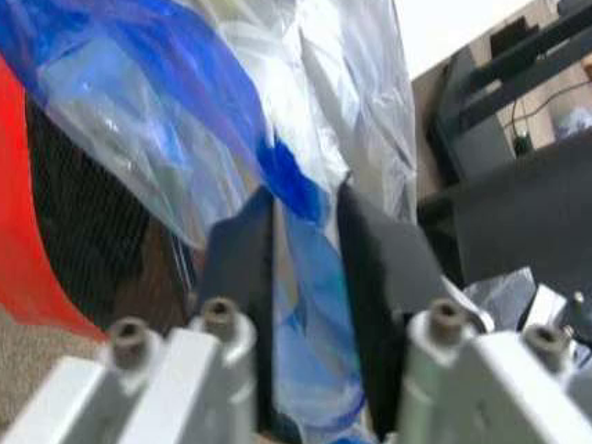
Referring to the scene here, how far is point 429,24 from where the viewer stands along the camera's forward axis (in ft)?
2.214

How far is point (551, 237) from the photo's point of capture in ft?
2.396

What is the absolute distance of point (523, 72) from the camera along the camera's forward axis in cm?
127.3

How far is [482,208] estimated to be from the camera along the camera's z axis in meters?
0.807

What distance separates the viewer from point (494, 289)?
2.469 feet

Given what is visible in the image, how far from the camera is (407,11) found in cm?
65.0

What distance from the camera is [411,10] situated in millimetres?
646
